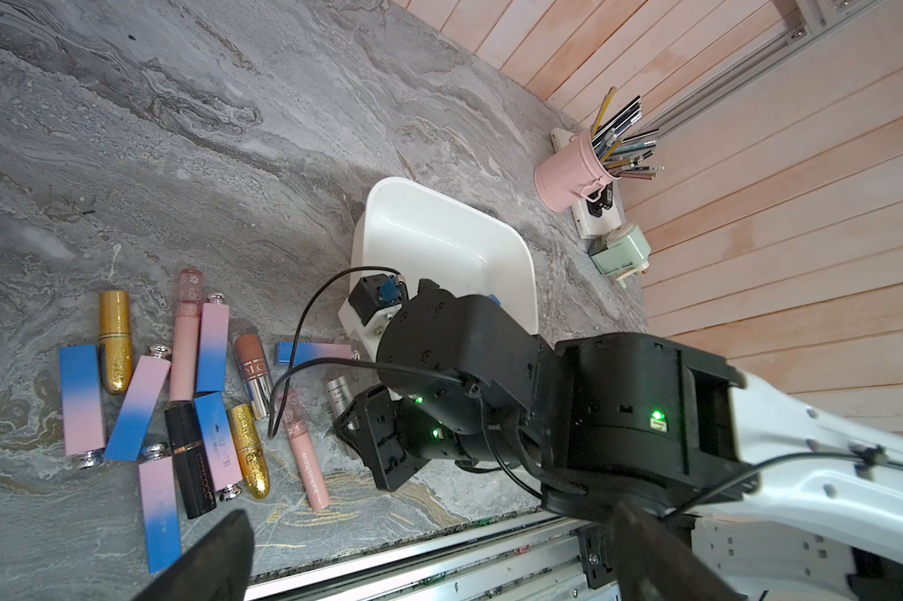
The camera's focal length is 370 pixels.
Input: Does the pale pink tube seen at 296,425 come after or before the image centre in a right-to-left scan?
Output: after
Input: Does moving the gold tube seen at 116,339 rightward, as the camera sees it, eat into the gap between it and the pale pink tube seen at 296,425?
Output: yes
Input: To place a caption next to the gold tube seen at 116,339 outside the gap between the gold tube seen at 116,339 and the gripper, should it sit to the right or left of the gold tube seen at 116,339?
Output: left
